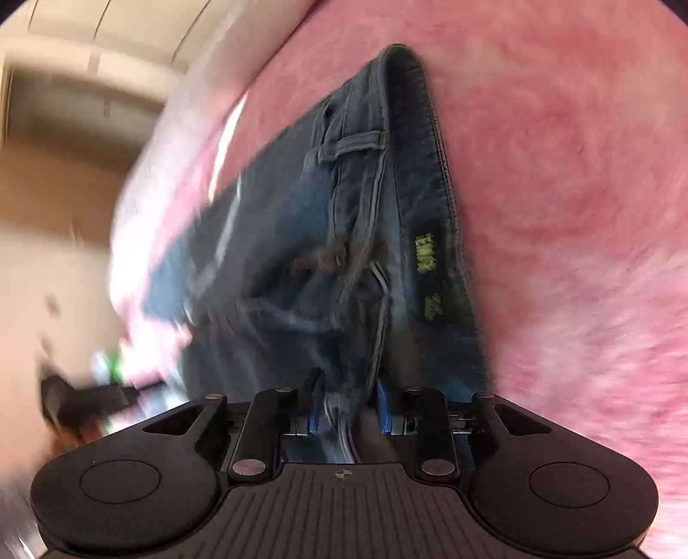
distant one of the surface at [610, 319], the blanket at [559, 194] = blanket at [559, 194]
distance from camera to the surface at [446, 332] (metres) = 0.14
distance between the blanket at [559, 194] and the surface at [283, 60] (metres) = 0.49
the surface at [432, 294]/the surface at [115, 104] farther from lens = surface at [115, 104]
